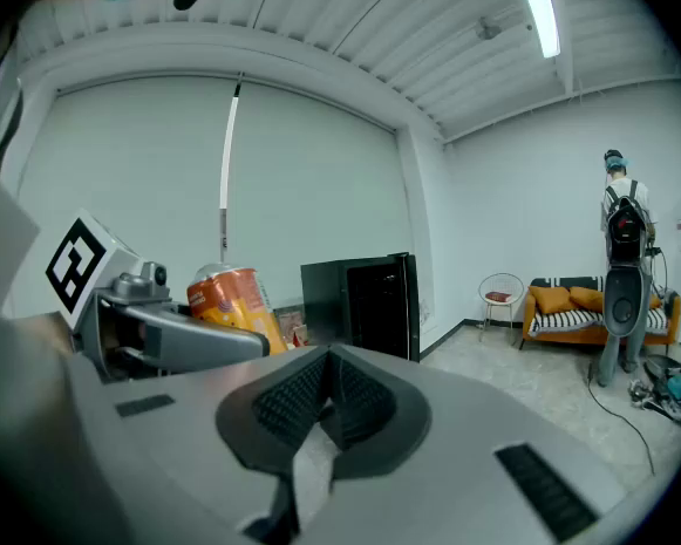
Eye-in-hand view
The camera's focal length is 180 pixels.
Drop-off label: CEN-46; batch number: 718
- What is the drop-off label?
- The drop-off label is CEN-46.
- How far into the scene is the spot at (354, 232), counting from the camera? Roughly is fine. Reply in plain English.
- Judging by eye, the spot at (354, 232) is 1.4m from the camera.
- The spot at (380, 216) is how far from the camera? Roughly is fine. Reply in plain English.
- The camera is separated from the spot at (380, 216) by 1.5m.
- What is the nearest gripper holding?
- The nearest gripper doesn't appear to be holding anything.
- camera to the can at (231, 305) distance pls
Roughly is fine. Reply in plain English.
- The distance from the camera to the can at (231, 305) is 0.1m.
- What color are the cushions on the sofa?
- The cushions on the sofa are orange.
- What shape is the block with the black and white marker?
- It is shaped like a cube.
